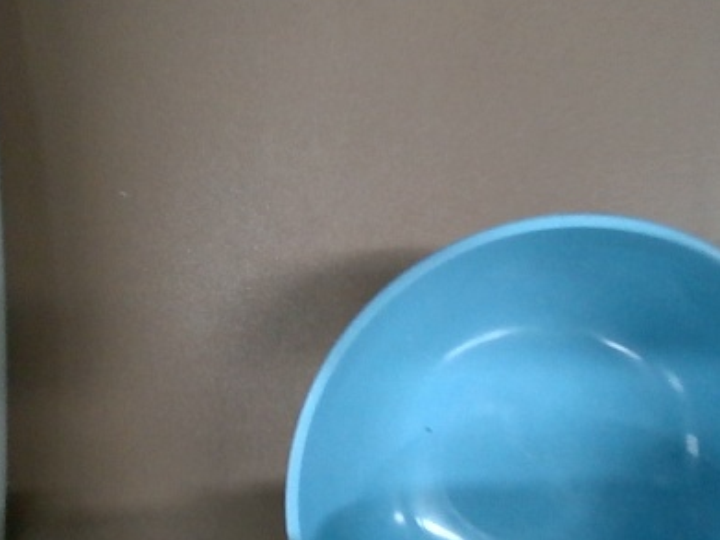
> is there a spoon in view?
No
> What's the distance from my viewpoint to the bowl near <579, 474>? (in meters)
Approximately 0.205 m
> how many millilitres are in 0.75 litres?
0.75 litres is 750 millilitres.
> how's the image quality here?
A bit soft and grainy
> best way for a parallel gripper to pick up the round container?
Pinch the rim from above
